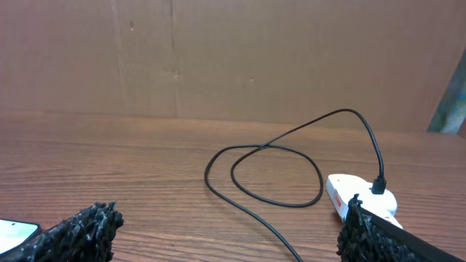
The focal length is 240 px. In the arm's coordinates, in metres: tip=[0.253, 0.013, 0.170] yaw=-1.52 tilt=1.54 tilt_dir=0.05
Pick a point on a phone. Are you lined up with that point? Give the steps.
Phone: pixel (15, 231)
Going straight down, the gripper lands: below the picture
Gap right in the picture: about -0.260 m
Gap up in the picture: about 0.131 m
Picture right, in the arm's axes = (cos(yaw), sin(yaw)) = (cos(-1.52), sin(-1.52)) = (0.051, -0.999)
Picture up, in the arm's axes = (-sin(yaw), cos(yaw)) = (0.999, 0.051)
Move = gap right * picture right + gap up * picture up = -0.260 * (0.051, -0.999) + 0.131 * (0.999, 0.051) = (0.118, 0.266) m
New position = tip + move = (0.253, 0.013) + (0.118, 0.266) = (0.371, 0.279) m
Length of the move = sqrt(0.118^2 + 0.266^2) = 0.291 m
Lined up (within 0.02 m)? 0.291 >= 0.02, so no
